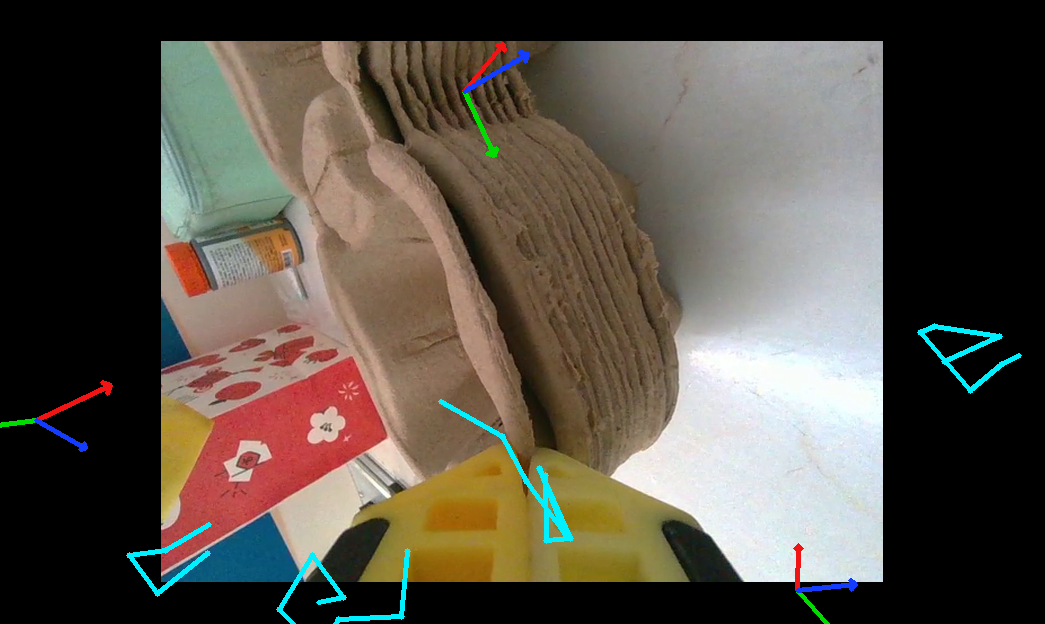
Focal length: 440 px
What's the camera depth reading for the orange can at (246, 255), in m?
0.427
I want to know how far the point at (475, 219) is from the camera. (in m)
0.088
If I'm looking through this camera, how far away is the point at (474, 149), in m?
0.097
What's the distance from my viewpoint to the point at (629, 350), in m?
0.111
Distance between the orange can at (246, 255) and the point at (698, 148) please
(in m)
0.436
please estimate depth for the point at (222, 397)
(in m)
0.402
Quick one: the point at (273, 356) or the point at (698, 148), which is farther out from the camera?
point at (273, 356)
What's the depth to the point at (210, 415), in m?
0.374
